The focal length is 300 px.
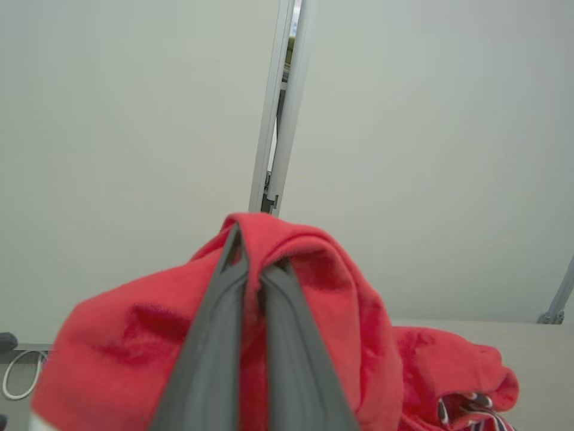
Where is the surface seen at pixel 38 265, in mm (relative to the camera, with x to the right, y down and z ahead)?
(-549, 111, 583)

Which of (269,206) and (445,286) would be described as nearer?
(269,206)

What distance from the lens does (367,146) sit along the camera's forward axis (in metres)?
0.72

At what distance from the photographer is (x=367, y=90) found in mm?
679

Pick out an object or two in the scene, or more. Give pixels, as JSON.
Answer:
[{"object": "red cloth", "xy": [127, 336]}]

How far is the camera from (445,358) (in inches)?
9.84

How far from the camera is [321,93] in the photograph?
25.68 inches

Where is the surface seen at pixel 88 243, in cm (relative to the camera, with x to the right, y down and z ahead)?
(-44.1, 6.4, 60.3)

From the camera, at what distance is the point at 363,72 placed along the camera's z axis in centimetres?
66.4

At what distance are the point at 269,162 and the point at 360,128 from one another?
0.23 metres

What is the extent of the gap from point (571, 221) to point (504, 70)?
59.7 cm

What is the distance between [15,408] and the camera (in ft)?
1.80

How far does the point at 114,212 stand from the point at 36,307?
299 millimetres

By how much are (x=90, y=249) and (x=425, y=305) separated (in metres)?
0.95

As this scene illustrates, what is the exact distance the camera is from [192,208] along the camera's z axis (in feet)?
2.13

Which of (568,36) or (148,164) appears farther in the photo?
(568,36)

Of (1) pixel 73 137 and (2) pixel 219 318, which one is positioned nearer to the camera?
(2) pixel 219 318

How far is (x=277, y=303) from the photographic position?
71 mm
